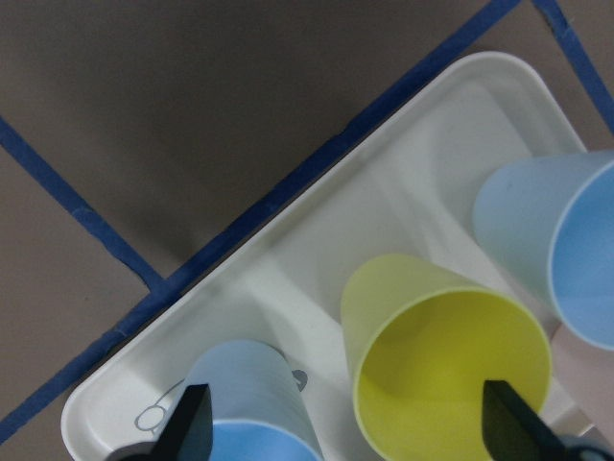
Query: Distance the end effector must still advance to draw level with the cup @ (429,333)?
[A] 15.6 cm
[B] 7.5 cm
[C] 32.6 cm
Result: B
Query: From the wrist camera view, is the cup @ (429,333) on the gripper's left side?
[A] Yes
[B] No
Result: B
